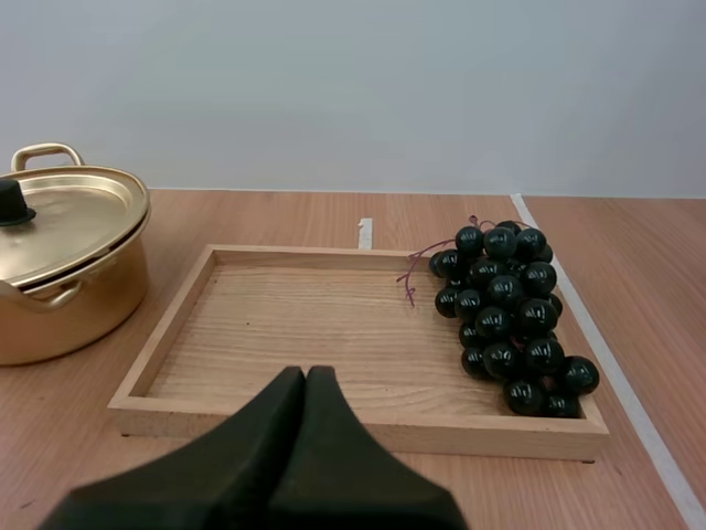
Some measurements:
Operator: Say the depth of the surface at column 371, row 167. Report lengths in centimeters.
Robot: around 46.4 centimetres
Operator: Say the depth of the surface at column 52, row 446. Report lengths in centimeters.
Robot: around 23.5 centimetres
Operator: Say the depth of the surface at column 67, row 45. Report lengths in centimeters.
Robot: around 40.2 centimetres
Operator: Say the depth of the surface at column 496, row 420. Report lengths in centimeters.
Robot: around 22.2 centimetres
